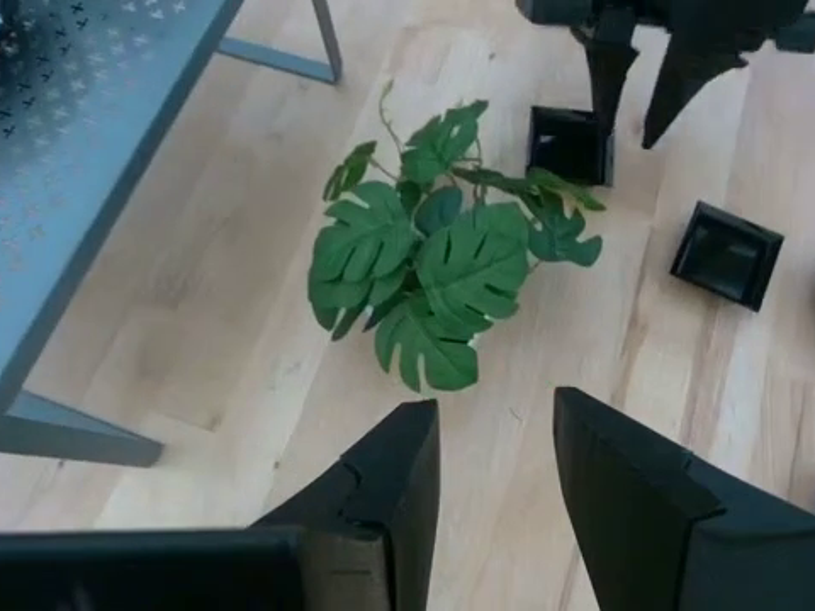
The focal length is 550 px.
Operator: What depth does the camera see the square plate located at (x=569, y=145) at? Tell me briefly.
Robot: Depth: 40.7 cm.
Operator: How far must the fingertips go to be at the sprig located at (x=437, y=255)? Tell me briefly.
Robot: My estimate: 14.1 cm.
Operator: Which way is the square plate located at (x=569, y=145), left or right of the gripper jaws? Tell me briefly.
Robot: I'm going with right.
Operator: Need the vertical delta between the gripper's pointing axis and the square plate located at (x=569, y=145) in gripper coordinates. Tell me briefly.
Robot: That's 3.2 cm up, gripper frame.
